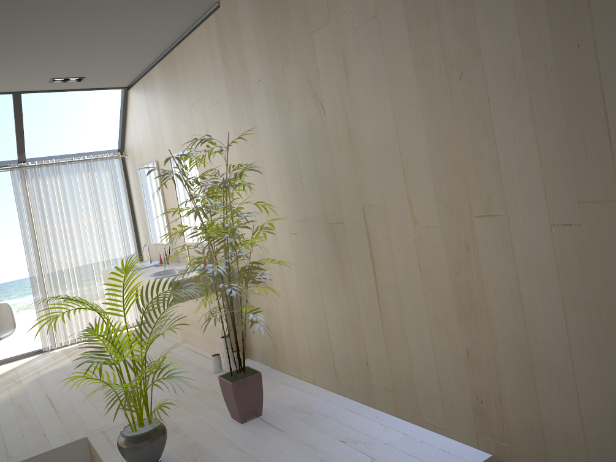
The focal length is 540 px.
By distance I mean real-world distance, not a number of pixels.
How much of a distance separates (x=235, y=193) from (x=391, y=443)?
2.20 metres

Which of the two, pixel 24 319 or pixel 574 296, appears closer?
pixel 574 296

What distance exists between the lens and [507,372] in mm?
2343

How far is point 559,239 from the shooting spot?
6.60 ft

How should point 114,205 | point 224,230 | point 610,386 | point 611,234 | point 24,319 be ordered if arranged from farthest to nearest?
point 24,319
point 114,205
point 224,230
point 610,386
point 611,234

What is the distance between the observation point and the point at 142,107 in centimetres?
569

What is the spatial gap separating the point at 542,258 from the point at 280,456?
1644 mm

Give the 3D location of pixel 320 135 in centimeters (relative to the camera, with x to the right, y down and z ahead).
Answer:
(7, -56, 313)

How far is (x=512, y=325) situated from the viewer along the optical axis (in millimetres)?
2268

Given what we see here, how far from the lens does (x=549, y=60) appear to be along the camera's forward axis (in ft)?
6.22

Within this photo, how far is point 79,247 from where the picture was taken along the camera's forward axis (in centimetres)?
622

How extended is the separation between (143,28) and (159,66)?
0.94 meters

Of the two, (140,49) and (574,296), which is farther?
(140,49)

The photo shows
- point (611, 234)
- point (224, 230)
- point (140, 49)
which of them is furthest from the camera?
point (140, 49)

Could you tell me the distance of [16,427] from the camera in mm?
3900

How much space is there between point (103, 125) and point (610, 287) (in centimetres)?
1586

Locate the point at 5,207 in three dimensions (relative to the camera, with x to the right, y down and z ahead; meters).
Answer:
(-8.29, -0.65, 14.84)

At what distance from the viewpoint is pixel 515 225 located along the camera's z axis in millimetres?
2157

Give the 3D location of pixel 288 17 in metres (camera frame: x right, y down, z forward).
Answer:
(-0.12, -1.27, 3.17)

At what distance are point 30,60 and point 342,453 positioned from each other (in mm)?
3944

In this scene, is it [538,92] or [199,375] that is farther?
[199,375]

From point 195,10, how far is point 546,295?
3152 mm

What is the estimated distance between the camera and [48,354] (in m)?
5.98
